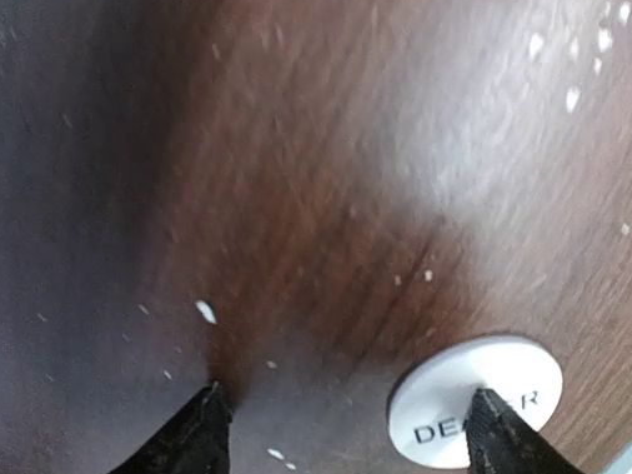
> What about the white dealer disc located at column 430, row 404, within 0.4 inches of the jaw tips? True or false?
False
